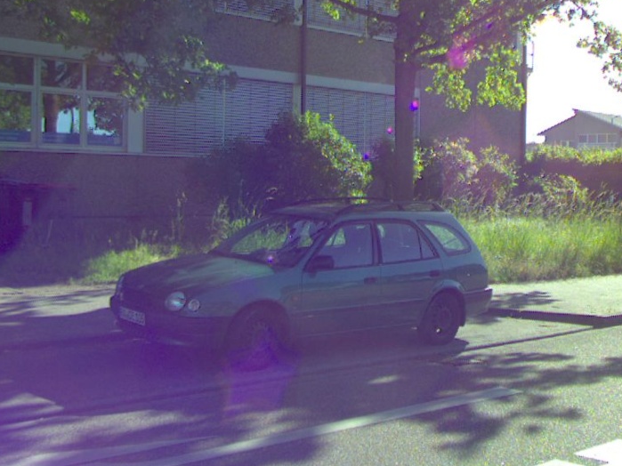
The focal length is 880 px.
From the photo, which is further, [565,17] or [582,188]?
[582,188]

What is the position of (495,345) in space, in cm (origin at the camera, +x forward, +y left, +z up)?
(946, -197, -115)

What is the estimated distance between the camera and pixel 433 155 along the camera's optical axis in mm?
25246

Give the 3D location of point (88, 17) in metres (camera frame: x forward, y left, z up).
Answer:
(10.80, 2.74, 2.56)

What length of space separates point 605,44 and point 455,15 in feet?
14.9

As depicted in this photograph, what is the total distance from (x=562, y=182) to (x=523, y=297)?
1977cm

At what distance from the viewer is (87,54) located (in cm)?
876

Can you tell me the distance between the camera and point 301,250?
8.49 m

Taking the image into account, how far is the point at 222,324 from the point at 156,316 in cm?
60

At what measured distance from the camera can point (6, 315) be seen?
31.0ft

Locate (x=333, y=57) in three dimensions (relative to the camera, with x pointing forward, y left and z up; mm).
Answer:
(25918, -650, 4993)

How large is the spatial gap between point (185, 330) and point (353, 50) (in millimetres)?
20036

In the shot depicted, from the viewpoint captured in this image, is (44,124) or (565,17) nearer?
(565,17)

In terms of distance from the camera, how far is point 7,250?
1650 centimetres

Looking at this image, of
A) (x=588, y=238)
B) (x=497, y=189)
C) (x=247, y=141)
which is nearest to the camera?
(x=588, y=238)

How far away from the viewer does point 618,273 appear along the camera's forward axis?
15976 millimetres

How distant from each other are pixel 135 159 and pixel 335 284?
1458 cm

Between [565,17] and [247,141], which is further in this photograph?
[247,141]

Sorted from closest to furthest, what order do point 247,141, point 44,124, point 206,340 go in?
point 206,340 < point 247,141 < point 44,124

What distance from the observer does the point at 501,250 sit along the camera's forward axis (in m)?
16.1

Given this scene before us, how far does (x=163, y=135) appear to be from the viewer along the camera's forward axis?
2249 cm

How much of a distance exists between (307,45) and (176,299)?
18.4 meters

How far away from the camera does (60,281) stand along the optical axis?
12203 mm
